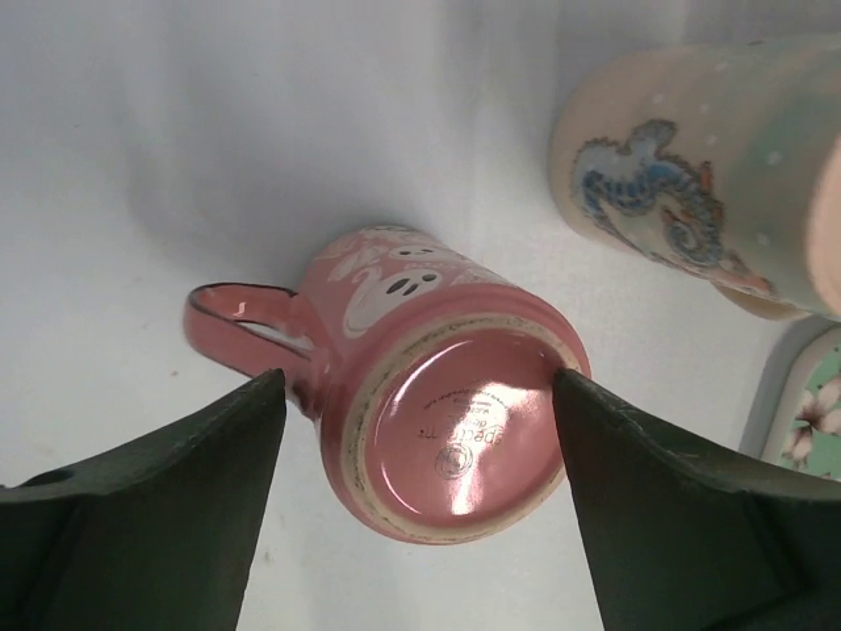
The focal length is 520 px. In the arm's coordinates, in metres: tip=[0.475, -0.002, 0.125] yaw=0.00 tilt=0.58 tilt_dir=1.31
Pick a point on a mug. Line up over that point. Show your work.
Mug: pixel (418, 360)
Going straight down, the gripper lands at: (418, 380)
Gap right in the image ≈ -0.002 m
Gap up in the image ≈ 0.012 m
Image right, in the arm's axes = (cos(yaw), sin(yaw)) = (cos(0.00), sin(0.00)) = (1.000, 0.000)
Image up, in the arm's axes = (-sin(yaw), cos(yaw)) = (0.000, 1.000)
Move = gap right × image right + gap up × image up = -0.002 × (1.000, 0.000) + 0.012 × (0.000, 1.000) = (-0.002, 0.012) m
Goal = tip + move = (0.475, -0.002) + (-0.002, 0.012) = (0.473, 0.010) m
Distance to move = √((-0.002)² + 0.012²) = 0.012 m
Lined up already (within 0.02 m)? 0.012 < 0.02, so yes
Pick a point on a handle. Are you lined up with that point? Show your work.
Handle: pixel (220, 309)
Going straight down, the gripper lands at: (418, 380)
Gap right in the image ≈ -0.067 m
Gap up in the image ≈ 0.005 m
Image right, in the arm's axes = (cos(yaw), sin(yaw)) = (cos(0.00), sin(0.00)) = (1.000, 0.000)
Image up, in the arm's axes = (-sin(yaw), cos(yaw)) = (0.000, 1.000)
Move = gap right × image right + gap up × image up = -0.067 × (1.000, 0.000) + 0.005 × (0.000, 1.000) = (-0.067, 0.005) m
Goal = tip + move = (0.475, -0.002) + (-0.067, 0.005) = (0.408, 0.003) m
Distance to move = √((-0.067)² + 0.005²) = 0.067 m
Lined up (within 0.02 m)? 0.067 ≥ 0.02, so no
